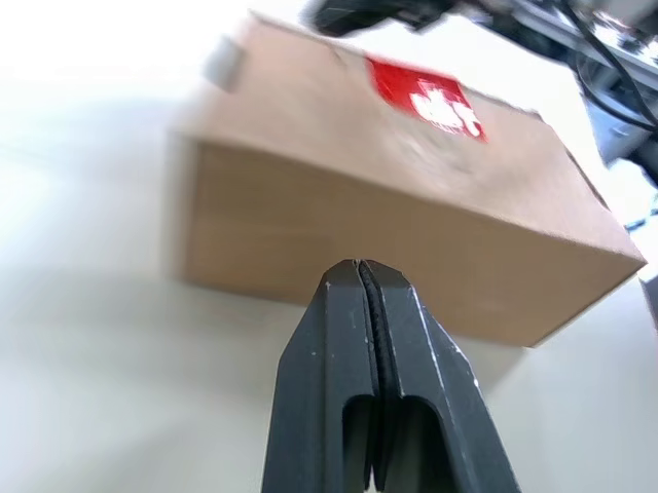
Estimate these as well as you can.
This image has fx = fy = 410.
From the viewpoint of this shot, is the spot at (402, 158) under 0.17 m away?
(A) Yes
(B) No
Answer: (A)
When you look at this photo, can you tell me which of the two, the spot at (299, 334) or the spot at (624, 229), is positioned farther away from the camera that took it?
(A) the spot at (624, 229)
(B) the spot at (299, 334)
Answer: (A)
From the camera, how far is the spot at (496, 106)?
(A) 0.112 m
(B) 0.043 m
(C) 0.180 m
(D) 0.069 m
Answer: (C)
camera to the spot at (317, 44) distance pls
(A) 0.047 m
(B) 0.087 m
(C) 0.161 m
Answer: (C)
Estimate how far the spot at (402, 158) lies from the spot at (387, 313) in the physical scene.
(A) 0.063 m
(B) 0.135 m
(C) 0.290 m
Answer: (A)
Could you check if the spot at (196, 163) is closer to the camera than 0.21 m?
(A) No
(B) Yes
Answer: (B)
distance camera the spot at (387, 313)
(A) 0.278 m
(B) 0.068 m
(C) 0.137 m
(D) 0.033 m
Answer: (B)
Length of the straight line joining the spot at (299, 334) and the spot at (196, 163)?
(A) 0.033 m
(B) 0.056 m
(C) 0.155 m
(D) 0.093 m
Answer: (B)
